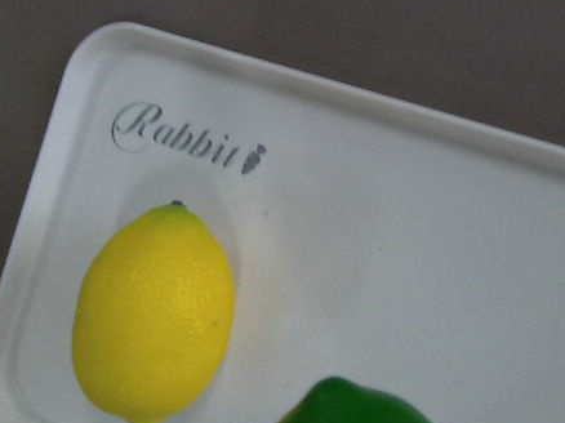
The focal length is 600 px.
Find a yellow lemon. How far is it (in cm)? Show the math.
Pixel: (154, 307)
Endpoints: (84, 277), (226, 348)
Apparent size = sqrt((226 - 84)^2 + (348 - 277)^2) = 159 px
True size ≈ 6.8 cm
Distance = focal length * true size / apparent size = 600 * 6.8 / 159 = 25.7 cm
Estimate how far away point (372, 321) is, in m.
0.261
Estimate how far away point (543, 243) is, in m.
0.242
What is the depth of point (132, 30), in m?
0.302
